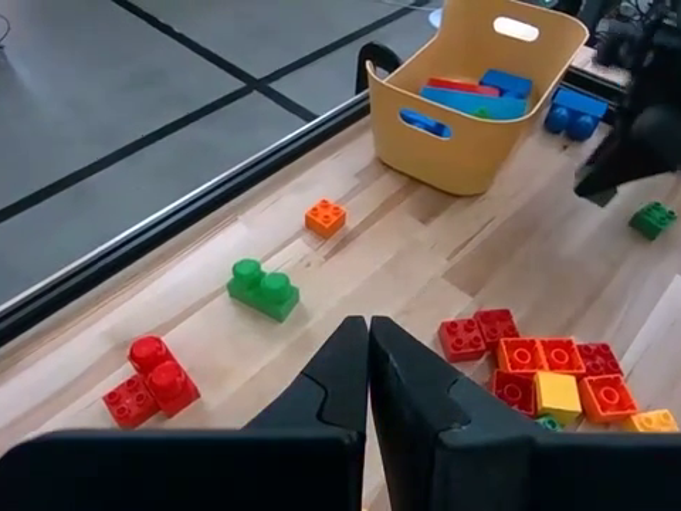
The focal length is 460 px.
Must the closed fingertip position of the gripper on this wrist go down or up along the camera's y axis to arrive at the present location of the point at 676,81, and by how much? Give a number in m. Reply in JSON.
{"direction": "up", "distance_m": 0.151}

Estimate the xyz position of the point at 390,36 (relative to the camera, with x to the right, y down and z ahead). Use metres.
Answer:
(0.281, -1.231, 2.589)

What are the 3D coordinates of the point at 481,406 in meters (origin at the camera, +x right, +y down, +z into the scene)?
(0.020, 0.021, 0.065)

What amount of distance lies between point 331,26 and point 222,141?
45.94 inches

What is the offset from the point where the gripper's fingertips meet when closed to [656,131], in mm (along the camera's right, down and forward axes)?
(213, -107, 215)

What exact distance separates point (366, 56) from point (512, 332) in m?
0.47

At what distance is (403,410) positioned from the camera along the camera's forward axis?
0.07 m

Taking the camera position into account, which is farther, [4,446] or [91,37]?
[91,37]

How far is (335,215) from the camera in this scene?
49.1 cm

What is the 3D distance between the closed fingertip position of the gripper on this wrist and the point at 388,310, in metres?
0.34

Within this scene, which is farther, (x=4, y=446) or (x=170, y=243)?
(x=170, y=243)

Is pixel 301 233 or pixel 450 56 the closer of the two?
pixel 301 233

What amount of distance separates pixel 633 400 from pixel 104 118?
2.27 meters

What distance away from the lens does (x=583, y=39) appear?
54.0cm

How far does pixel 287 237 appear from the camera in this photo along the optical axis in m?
0.50

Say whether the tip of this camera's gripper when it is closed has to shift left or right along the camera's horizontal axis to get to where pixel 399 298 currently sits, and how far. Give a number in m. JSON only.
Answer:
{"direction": "right", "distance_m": 0.050}

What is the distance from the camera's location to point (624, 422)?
36.9 centimetres

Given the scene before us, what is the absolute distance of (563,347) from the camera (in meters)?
0.40

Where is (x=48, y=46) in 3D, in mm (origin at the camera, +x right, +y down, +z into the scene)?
(-1607, -1153, 2471)

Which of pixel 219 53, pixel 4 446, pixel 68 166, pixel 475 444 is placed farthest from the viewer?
pixel 219 53

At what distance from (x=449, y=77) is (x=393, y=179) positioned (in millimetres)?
210

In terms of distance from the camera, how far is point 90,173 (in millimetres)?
1831

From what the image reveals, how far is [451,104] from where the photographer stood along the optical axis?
571 millimetres

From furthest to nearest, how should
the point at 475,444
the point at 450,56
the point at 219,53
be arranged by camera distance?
the point at 219,53
the point at 450,56
the point at 475,444

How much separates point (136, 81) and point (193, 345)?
7.425ft

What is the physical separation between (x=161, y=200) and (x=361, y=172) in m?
1.37

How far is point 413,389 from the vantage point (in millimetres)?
70
